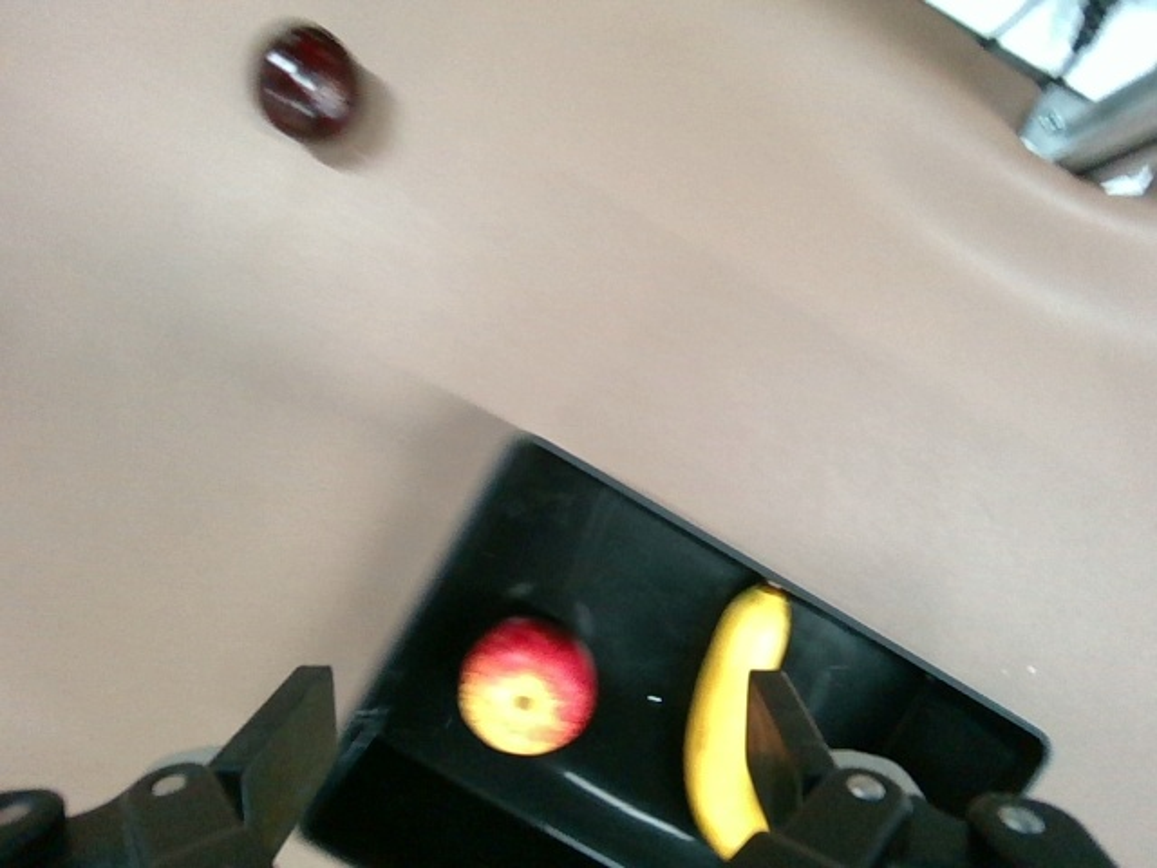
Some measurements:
(1) What's the grasp width for the apple?
A. 26.9 cm
B. 4.0 cm
C. 7.6 cm
D. 14.3 cm
Solution: C.
(2) Depth estimate for the apple, please.
A. 15.2 cm
B. 60.9 cm
C. 38.4 cm
D. 24.2 cm
Solution: C.
(3) Could you tell me how far apart the banana located at (752,632) and the apple located at (528,686) really are?
A. 13.7 cm
B. 6.7 cm
Solution: A.
